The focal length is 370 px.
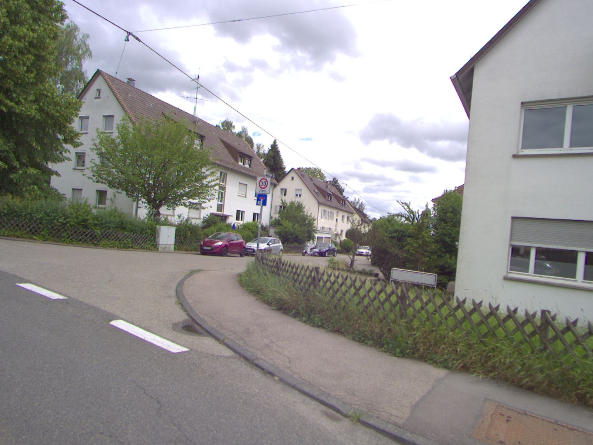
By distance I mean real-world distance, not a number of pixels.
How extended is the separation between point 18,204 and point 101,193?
13.5 m

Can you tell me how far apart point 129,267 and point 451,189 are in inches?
1043

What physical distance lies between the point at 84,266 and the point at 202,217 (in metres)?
23.8

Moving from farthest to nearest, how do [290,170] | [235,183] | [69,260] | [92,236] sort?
[290,170] → [235,183] → [92,236] → [69,260]

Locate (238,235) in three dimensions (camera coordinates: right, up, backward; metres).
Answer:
(-3.77, -0.83, -24.07)

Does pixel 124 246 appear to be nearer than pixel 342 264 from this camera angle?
Yes

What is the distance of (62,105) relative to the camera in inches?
754

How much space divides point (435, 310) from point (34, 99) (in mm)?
21070

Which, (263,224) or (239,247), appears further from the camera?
(263,224)

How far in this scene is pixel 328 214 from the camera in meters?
62.6

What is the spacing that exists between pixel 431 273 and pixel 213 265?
939 cm

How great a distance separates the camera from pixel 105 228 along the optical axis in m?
18.5

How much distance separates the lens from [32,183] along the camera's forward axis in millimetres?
20002

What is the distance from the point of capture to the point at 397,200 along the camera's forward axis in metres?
28.2

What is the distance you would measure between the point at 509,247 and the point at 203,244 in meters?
16.9

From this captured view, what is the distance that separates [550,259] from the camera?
10.9 m

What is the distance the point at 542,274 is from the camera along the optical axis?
352 inches

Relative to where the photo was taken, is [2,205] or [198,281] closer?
[198,281]

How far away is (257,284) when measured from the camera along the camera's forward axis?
8.41m

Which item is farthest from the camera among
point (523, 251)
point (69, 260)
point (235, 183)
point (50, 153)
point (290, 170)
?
point (290, 170)

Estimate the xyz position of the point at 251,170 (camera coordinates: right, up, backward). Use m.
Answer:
(-4.96, 5.47, -40.63)

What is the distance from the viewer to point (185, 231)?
75.3ft

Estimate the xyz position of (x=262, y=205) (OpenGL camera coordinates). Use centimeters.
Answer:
(-121, 59, -1329)
